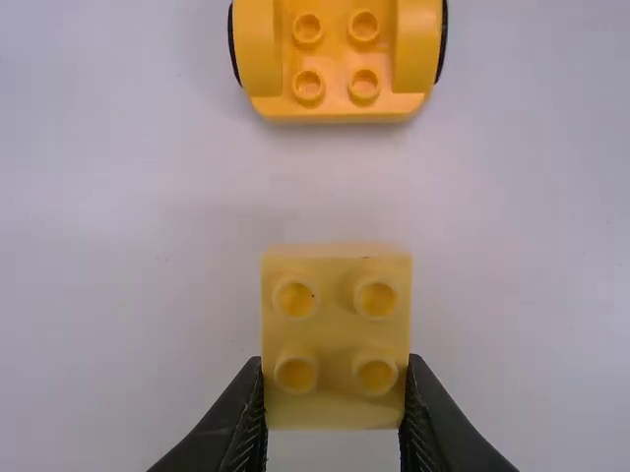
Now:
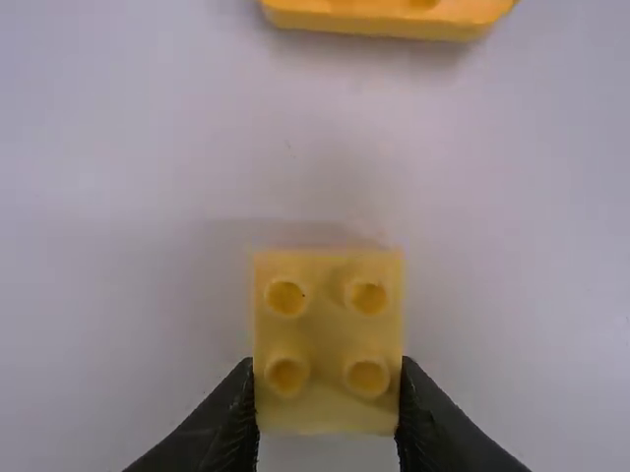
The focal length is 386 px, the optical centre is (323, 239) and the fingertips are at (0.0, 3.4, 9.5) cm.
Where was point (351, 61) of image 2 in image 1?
[325, 139]
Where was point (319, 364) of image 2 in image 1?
[328, 363]
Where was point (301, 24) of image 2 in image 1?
[286, 123]
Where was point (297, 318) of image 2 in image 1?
[307, 318]
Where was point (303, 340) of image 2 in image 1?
[313, 340]
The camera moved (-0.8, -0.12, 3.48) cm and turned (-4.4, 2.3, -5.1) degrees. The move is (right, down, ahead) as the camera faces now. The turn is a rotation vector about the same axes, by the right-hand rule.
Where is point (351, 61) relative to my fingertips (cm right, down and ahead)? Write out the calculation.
Same point in image 1: (325, 139)
Lens distortion: small
With the camera's turn undone = (325, 139) rotated by (4.4, -2.3, 5.1) degrees = (320, 107)
Shift in y = 107 − 61 = 46 px
Pixels from centre = 107 − 239 = -132 px
Depth = (focal length × move down − pixels from centre × move ahead) ÷ shift = (386 × (-0.12) − (-132) × 3.48) ÷ 46 = (-46.32 − (-459.36)) ÷ 46 = 413.04 ÷ 46 = 9.0 cm
Right of the camera = (x − centre x) × depth ÷ focal length = (351 − 323) × 9.0 ÷ 386 = 0.7 cm
Down from the camera = (y − centre y) × depth ÷ focal length = (61 − 239) × 9.0 ÷ 386 = -4.2 cm
Offset = (right, down, depth) − fingertips = (0.7, -4.2, 9.0) − (0.0, 3.4, 9.5) = (0.7, -7.6, -0.5) cm
Between the fingers? no
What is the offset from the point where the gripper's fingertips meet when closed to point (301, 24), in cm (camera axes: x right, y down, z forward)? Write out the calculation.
Same point in image 1: (286, 123)
Lens distortion: small
With the camera's turn undone = (286, 123) rotated by (4.4, -2.3, 5.1) degrees = (281, 86)
Shift in y = 86 − 24 = 62 px
Pixels from centre = 86 − 239 = -153 px
Depth = (focal length × move down − pixels from centre × move ahead) ÷ shift = (386 × (-0.12) − (-153) × 3.48) ÷ 62 = (-46.32 − (-532.44)) ÷ 62 = 486.12 ÷ 62 = 7.8 cm
Right of the camera = (x − centre x) × depth ÷ focal length = (301 − 323) × 7.8 ÷ 386 = -0.4 cm
Down from the camera = (y − centre y) × depth ÷ focal length = (24 − 239) × 7.8 ÷ 386 = -4.3 cm
Offset = (right, down, depth) − fingertips = (-0.4, -4.3, 7.8) − (0.0, 3.4, 9.5) = (-0.4, -7.7, -1.7) cm
Between the fingers? no
